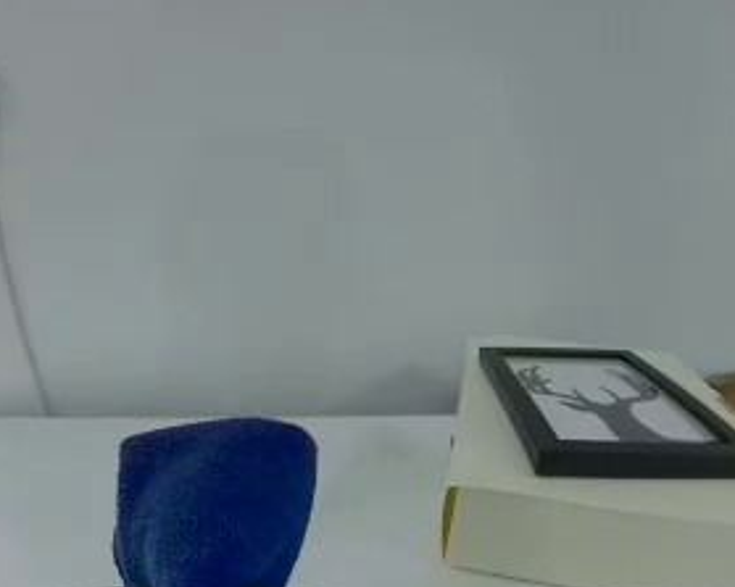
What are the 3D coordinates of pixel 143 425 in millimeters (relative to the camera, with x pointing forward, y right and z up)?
(400, -258, -153)

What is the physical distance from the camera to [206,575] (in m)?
0.079

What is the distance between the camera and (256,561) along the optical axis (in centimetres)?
8.9

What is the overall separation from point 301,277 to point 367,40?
295 mm

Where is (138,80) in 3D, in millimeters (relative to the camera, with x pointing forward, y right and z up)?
(426, -253, 280)

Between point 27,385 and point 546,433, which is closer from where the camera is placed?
point 546,433

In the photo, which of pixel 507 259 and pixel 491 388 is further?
pixel 507 259

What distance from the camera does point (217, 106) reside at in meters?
0.451

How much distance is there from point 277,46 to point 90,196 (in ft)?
0.976

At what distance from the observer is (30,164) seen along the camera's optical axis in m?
0.410

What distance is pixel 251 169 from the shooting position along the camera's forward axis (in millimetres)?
471

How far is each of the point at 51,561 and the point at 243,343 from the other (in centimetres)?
35.4

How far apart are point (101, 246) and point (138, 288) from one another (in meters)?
0.077

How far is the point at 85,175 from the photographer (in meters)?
0.430

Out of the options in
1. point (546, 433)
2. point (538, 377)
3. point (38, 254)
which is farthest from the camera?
point (38, 254)

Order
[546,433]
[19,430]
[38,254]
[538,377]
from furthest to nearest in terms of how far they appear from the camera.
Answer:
[38,254] → [19,430] → [538,377] → [546,433]

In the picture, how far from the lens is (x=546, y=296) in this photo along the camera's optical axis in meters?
0.564

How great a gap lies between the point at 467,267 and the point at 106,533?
1.617 feet

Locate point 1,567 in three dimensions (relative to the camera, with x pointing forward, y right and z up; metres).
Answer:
(0.154, -0.245, -0.191)

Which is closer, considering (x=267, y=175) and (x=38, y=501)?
(x=38, y=501)

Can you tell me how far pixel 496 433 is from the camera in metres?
0.269

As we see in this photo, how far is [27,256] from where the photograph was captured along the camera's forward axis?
16.79 inches

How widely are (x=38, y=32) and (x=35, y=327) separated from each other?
425 mm
